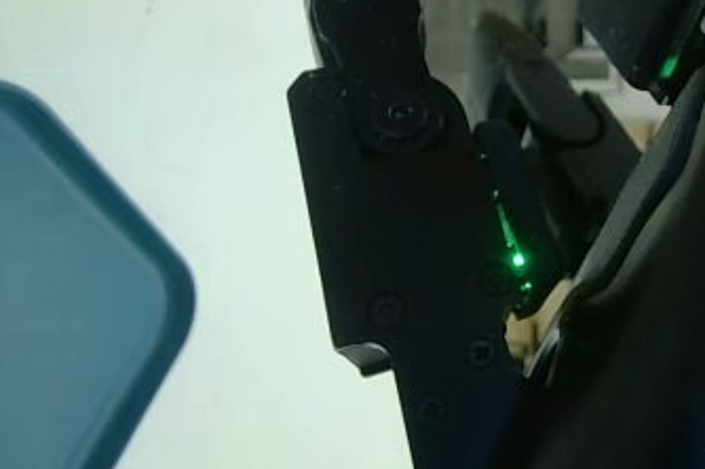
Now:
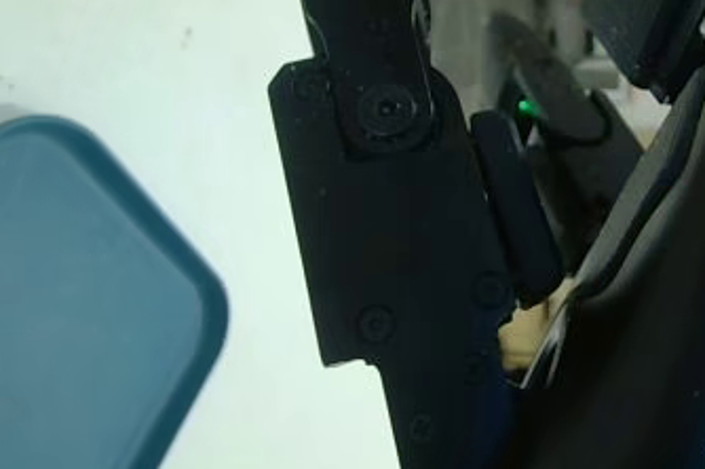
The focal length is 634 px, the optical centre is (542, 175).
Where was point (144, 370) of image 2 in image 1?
[101, 356]
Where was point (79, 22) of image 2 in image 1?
out of view
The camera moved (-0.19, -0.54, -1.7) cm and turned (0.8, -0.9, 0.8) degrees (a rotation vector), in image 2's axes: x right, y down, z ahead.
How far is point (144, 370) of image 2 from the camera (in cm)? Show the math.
Same point in image 1: (101, 356)
Lens distortion: small
Without the rotation = (101, 356) rotated by (-0.8, 0.9, -0.8) degrees = (116, 370)
Parallax in x = 116 - 144 = -28 px
Pixels from centre = 116 - 542 = -426 px
Depth = (focal length * move right - pixels from centre * move ahead) / parallax = (634 * (-0.19) - (-426) * (-1.7)) / (-28) = (-120.46 - 724.2) / (-28) = -844.66 / (-28) = 30.2 cm
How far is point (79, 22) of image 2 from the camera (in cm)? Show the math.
Same point in image 1: out of view, so can't triangulate
Estimated depth: about 26.9 cm
